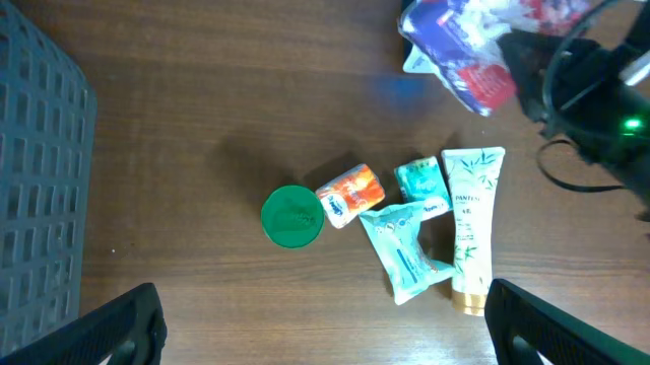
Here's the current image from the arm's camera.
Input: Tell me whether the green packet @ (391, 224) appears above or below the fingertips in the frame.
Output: In the frame, the green packet @ (391, 224) is above the fingertips.
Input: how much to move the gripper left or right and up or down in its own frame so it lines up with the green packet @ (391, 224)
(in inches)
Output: Move the gripper 3.1 inches to the right and 5.9 inches down.
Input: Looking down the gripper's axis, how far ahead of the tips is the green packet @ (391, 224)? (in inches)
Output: The green packet @ (391, 224) is 10.6 inches ahead.
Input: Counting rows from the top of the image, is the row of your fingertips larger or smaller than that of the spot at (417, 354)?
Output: The row number is smaller for the fingertips.
